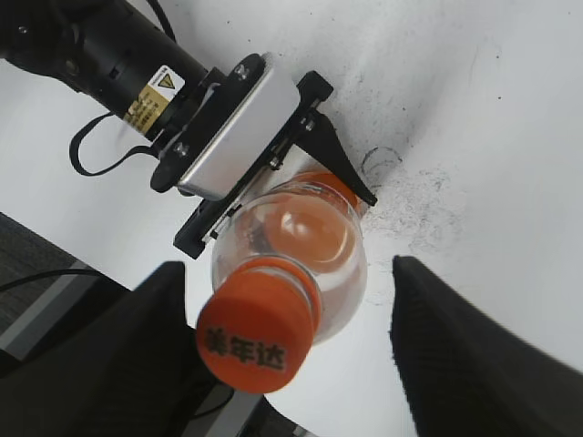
- The bottle: how do the jaws need to move on all three axes to get there? Use a full sentence.
- In the end effector's own frame, reaching the bottle takes a move of 0.0 in right, 0.3 in up and 0.1 in forward.
- tool tip to the cap at (258, 323), distance please
Reply in plain English.
- Straight-line range from the fingertips to the cap at (258, 323): 0.8 in.
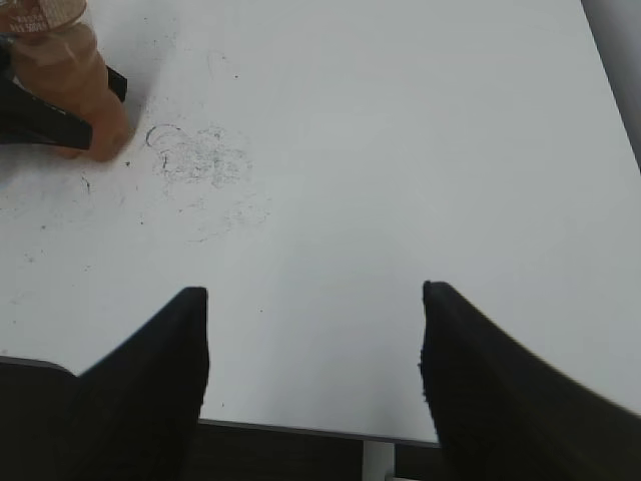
- The bottle at (58, 65): how do the jaws need to move on all three axes to get there? Use a full sentence.
- In the end effector's own frame, reaching the bottle at (58, 65) takes a move of 6.0 in left, 1.4 in up and 8.4 in forward.
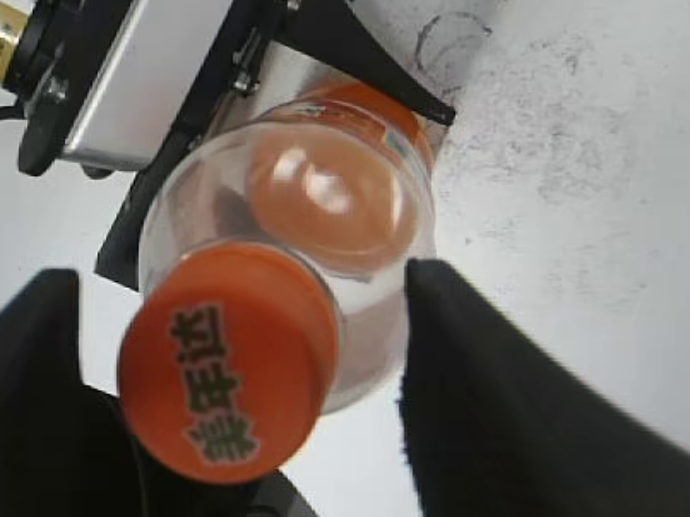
- The bottle: how do the jaws need to move on all three axes to get there? Use a full sentence.
- In the end effector's own frame, reaching the bottle takes a move of 0.3 in right, 0.0 in up and 1.1 in forward.
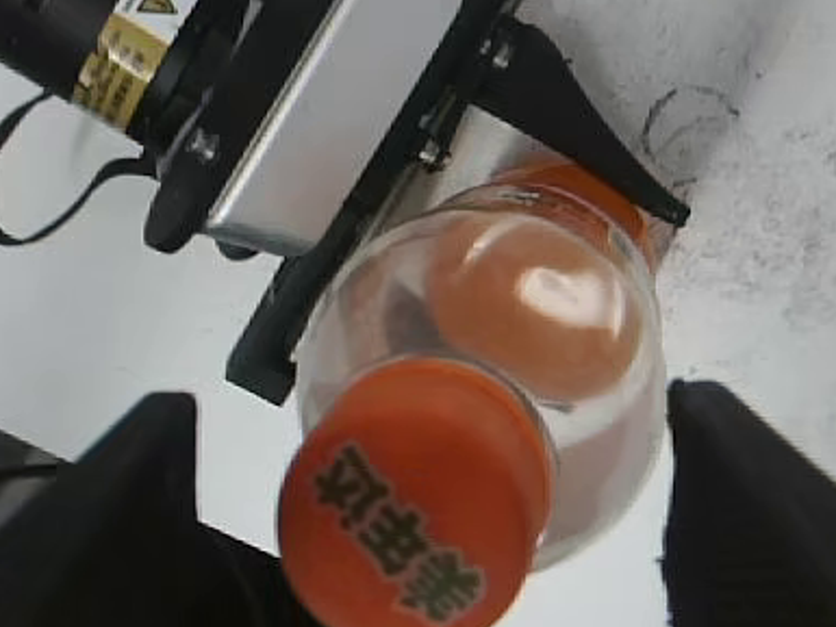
- The bottle: how do the jaws need to move on all three axes to get there? Use a full sentence.
- In the end effector's own frame, reaching the bottle takes a move of 0.2 in right, 0.4 in up and 0.2 in forward.
